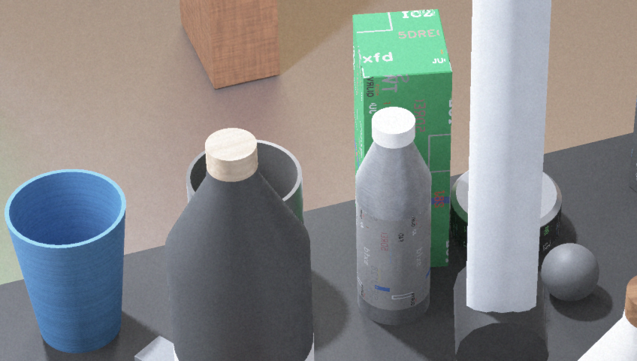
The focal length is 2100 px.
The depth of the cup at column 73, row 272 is 1.47 m.
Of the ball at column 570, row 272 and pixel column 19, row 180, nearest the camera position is the ball at column 570, row 272.
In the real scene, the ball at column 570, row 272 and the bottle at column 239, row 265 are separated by 0.38 m, point to point.
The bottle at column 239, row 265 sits 1.23 m from the camera.
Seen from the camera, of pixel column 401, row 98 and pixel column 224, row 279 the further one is pixel column 401, row 98.
